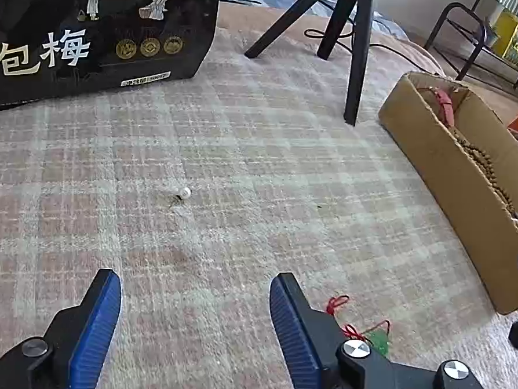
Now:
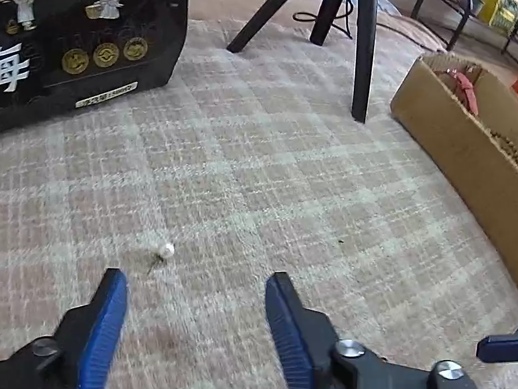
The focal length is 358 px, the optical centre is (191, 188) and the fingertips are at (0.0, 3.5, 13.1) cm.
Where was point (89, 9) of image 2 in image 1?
[141, 10]
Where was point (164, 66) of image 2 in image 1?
[193, 62]
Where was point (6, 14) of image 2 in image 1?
[77, 5]
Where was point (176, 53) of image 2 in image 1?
[203, 53]
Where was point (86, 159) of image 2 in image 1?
[127, 124]
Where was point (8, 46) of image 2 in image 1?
[75, 29]
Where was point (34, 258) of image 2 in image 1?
[83, 188]
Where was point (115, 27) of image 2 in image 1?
[159, 26]
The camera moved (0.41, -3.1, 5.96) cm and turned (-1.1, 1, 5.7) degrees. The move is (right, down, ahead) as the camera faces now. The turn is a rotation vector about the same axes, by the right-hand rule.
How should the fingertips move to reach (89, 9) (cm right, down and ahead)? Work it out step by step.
Match in image 1: (141, 10)
Lens distortion: too large to triangulate
Depth by eye ≈ 18.5 cm
Right of the camera ≈ -6.0 cm
Down from the camera ≈ -10.5 cm
From the fingertips = (right, down, depth) - fingertips = (-6.0, -10.5, 18.5) - (0.0, 3.5, 13.1) = (-6.0, -14.0, 5.4) cm
Between the fingers? no
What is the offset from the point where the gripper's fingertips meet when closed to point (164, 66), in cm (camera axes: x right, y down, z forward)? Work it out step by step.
Match in image 1: (193, 62)
Lens distortion: too large to triangulate
Depth by eye ≈ 24.3 cm
Right of the camera ≈ -1.9 cm
Down from the camera ≈ -8.6 cm
From the fingertips = (right, down, depth) - fingertips = (-1.9, -8.6, 24.3) - (0.0, 3.5, 13.1) = (-1.9, -12.1, 11.2) cm
Between the fingers? no
